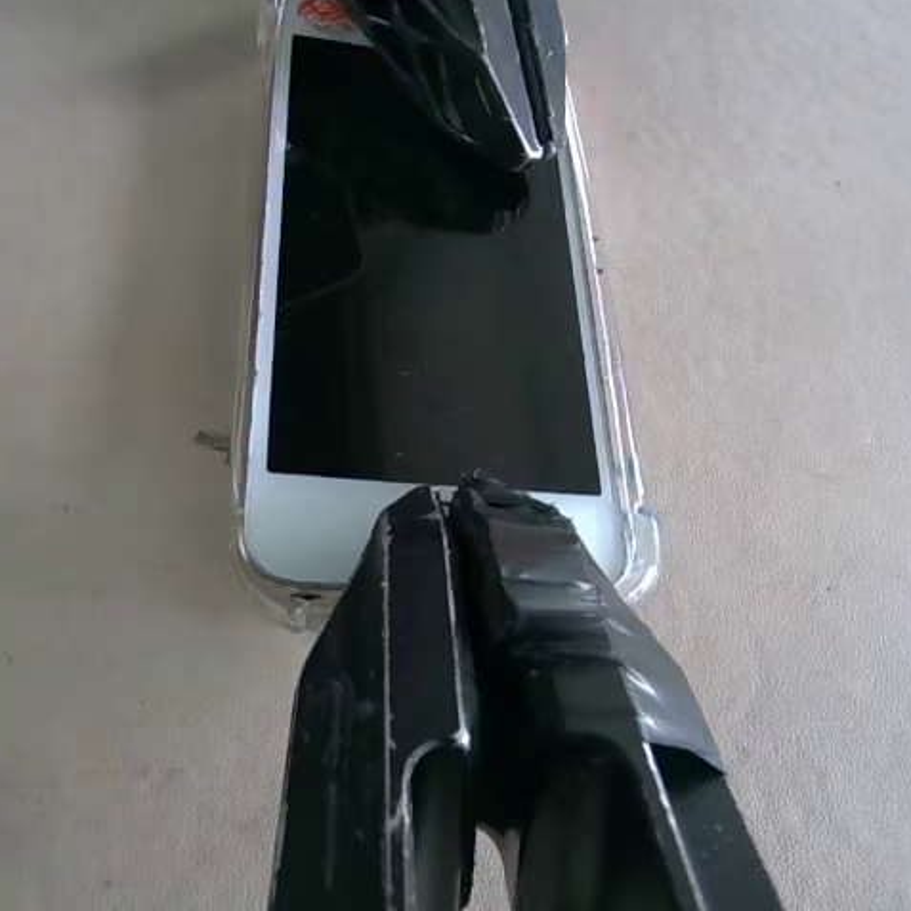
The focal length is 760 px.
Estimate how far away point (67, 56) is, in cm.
14.0
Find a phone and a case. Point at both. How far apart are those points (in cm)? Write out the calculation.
Phone: at (426, 348), depth ≈ 11.5 cm
Case: at (298, 606), depth ≈ 9.8 cm
Offset in the image plane ≈ 4.0 cm
Depth offset = 11.5 − 9.8 = 1.7 cm
Total distance = √(offset in the image plane² + depth offset²) = √(4.0² + 1.7²) = 4.3 cm
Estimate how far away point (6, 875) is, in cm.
8.8
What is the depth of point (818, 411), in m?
0.125
